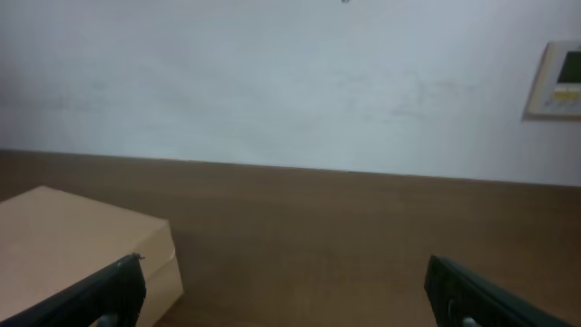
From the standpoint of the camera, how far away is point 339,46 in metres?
0.546

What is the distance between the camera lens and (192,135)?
0.670 metres

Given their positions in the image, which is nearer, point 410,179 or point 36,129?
point 410,179

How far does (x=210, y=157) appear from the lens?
2.249 ft

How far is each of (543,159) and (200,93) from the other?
70.0 cm

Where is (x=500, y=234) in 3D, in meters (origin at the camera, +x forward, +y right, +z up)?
(0.433, 0.316, -0.108)

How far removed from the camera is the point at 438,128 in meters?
0.576

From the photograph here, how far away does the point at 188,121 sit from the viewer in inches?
25.86

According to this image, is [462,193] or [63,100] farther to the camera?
[63,100]

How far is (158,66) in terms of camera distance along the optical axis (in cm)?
61.7

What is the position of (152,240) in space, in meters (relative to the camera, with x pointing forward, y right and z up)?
(0.281, -0.130, -0.075)

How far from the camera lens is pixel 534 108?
0.526 m

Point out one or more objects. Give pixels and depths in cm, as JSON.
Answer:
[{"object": "container", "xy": [73, 231], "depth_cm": 28.4}, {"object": "pale wall", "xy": [271, 82], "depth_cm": 59.2}, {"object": "small panel", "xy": [558, 82], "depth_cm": 50.1}]

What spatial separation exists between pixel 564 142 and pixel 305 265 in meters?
0.550

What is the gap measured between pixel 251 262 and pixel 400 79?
1.382ft

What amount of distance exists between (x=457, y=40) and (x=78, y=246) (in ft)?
2.019

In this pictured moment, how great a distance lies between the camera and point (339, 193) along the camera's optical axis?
551 millimetres

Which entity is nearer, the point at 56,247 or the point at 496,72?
the point at 56,247
